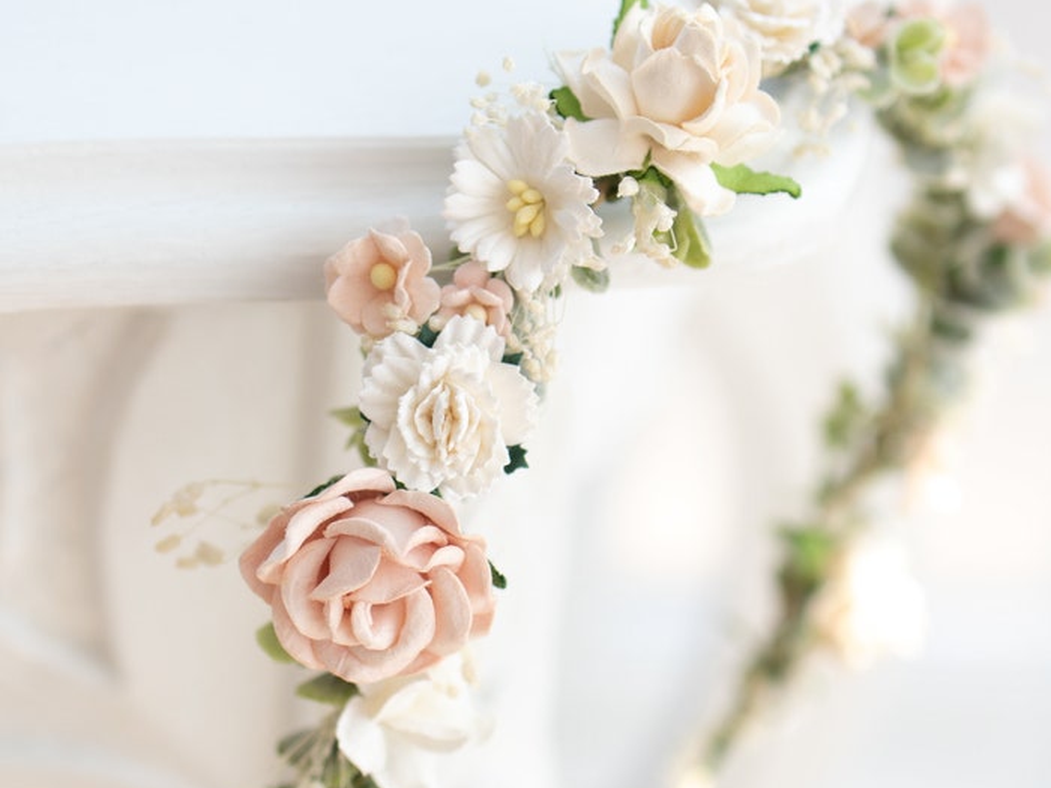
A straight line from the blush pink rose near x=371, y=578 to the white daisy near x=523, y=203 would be 5.9 cm long.
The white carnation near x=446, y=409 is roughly 2.5 cm across.
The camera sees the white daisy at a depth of 35.4 cm.
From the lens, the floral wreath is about 35.5 cm away.
